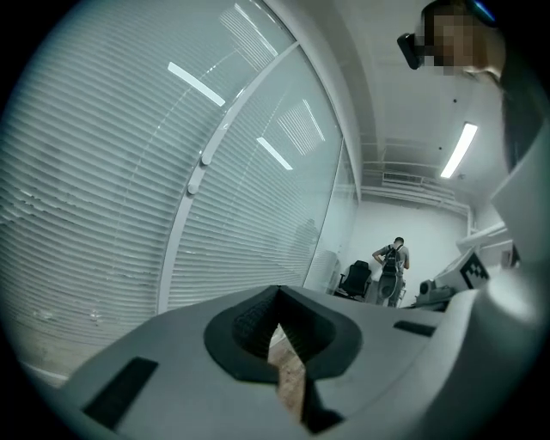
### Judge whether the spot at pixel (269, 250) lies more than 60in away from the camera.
nope

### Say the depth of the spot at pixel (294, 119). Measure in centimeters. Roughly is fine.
The camera sees the spot at pixel (294, 119) at a depth of 65cm.

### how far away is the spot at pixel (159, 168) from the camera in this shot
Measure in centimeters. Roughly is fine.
The z-distance from the camera to the spot at pixel (159, 168) is 28cm.

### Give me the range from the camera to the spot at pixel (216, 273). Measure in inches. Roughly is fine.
Looking through the camera, the spot at pixel (216, 273) is about 19in away.

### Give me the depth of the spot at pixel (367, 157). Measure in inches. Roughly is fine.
In this image, the depth of the spot at pixel (367, 157) is roughly 100in.

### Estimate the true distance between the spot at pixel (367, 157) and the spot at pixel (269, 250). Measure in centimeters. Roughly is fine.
Between the spot at pixel (367, 157) and the spot at pixel (269, 250), the distance is 334cm.

